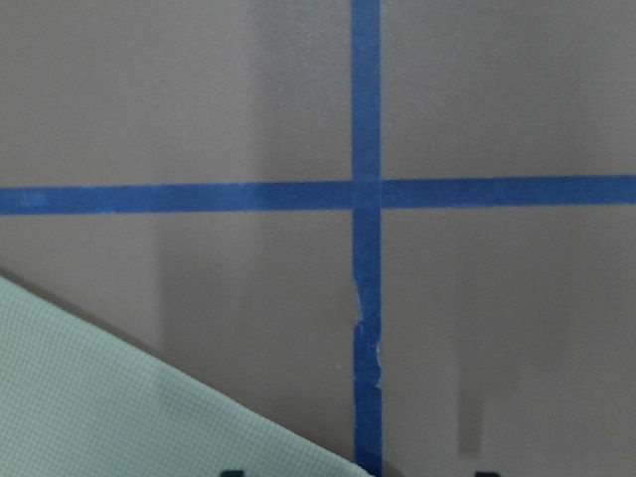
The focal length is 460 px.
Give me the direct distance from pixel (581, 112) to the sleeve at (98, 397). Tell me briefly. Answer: Roughly 7.8 inches in a straight line.
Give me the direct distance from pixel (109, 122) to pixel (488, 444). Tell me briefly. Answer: Roughly 7.0 inches in a straight line.
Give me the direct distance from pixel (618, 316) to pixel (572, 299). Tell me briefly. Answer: Roughly 0.7 inches in a straight line.
